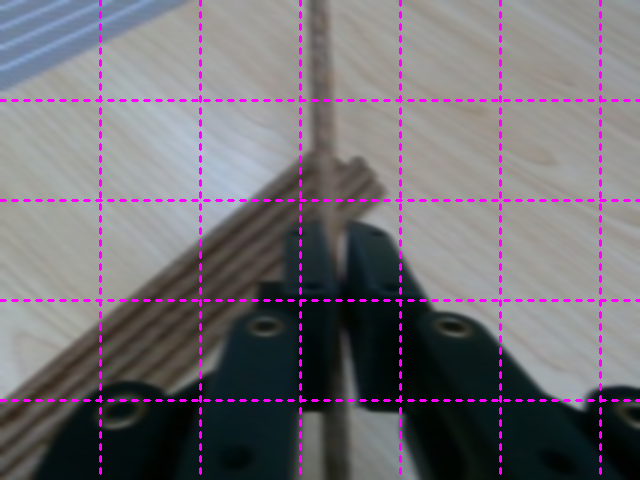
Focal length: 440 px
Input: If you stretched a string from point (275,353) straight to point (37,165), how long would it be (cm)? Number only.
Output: 15.9
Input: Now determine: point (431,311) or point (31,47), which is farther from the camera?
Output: point (31,47)
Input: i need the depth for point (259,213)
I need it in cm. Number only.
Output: 17.3
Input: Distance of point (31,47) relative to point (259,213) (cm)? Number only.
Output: 14.4
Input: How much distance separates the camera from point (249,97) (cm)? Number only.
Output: 20.8
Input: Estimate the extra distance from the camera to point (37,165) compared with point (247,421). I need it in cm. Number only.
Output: 11.8
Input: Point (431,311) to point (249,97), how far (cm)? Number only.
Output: 16.2
